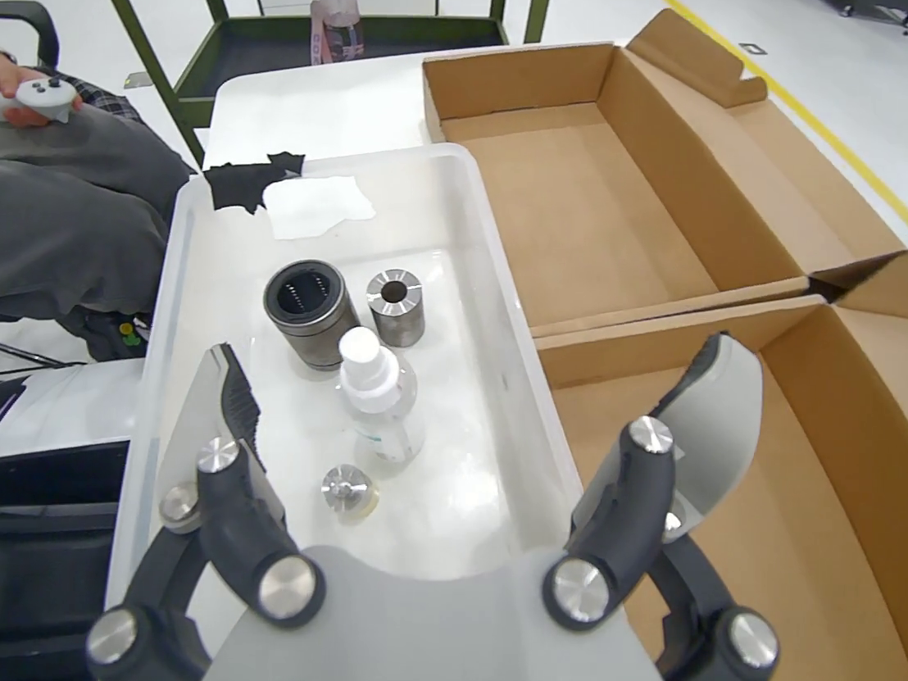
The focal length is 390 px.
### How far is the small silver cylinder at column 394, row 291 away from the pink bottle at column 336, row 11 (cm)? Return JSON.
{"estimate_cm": 74.7}

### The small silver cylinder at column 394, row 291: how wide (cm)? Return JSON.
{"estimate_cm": 3.4}

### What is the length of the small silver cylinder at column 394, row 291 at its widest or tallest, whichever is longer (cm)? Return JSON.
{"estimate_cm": 5.8}

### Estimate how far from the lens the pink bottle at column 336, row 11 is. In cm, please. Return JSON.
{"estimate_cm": 72.4}

